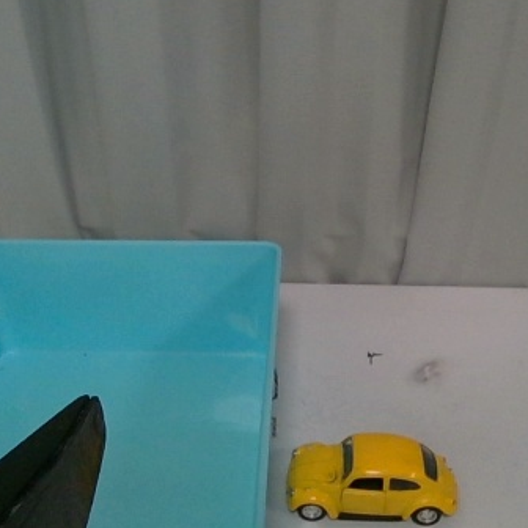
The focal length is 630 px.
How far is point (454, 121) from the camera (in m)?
0.49
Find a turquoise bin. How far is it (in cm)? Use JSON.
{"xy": [159, 329], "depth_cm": 50.5}
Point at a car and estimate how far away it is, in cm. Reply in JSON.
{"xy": [376, 475], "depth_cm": 36.3}
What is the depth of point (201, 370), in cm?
50.0
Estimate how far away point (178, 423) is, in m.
0.45
